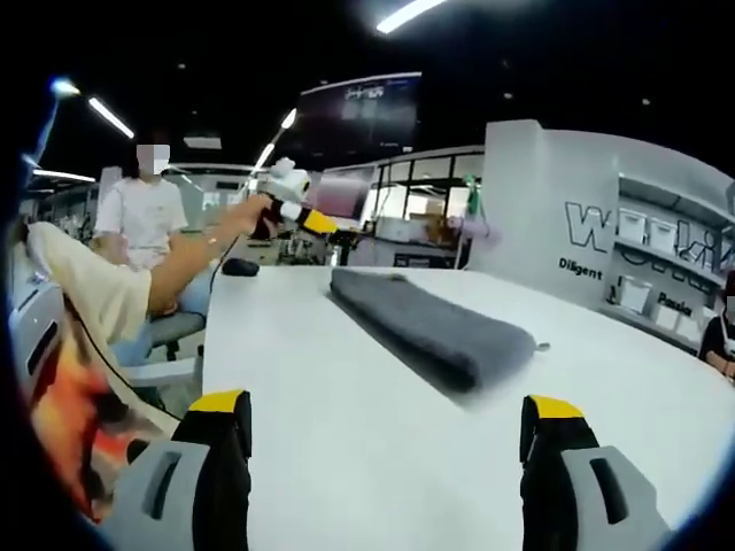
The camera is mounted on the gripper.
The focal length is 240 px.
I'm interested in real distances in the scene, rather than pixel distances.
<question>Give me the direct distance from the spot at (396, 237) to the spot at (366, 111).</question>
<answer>1733 mm</answer>
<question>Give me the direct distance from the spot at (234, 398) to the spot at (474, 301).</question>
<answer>597 mm</answer>
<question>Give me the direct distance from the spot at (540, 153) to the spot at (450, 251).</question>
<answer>1668 mm</answer>
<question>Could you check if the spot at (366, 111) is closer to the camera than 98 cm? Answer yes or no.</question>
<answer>yes</answer>
